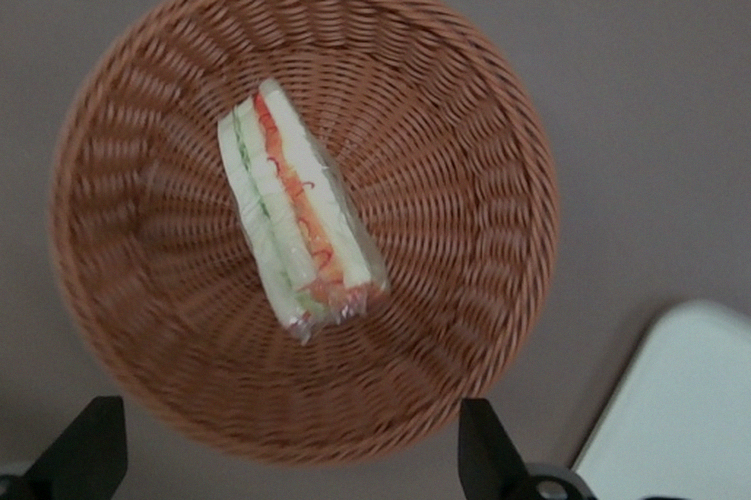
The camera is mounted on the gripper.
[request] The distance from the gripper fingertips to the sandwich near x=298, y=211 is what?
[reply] about 128 mm
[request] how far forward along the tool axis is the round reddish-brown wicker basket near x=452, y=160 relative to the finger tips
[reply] about 210 mm
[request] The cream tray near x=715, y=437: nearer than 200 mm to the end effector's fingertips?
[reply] no
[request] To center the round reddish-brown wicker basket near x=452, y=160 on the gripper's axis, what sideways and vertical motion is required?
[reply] right 86 mm, up 60 mm
